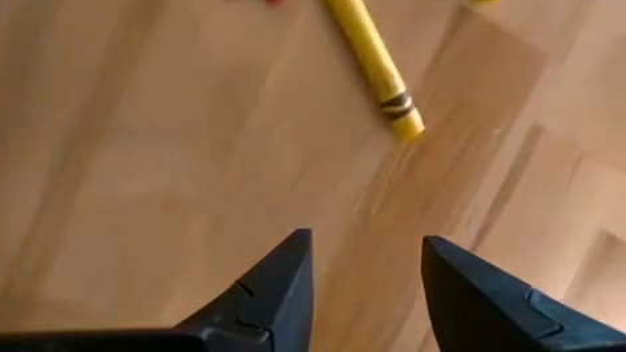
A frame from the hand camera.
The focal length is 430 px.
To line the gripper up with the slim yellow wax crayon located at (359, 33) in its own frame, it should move 0.2 inches to the left and 2.0 inches up.
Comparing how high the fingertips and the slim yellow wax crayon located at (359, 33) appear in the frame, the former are lower.
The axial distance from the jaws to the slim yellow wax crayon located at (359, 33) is 1.4 inches.
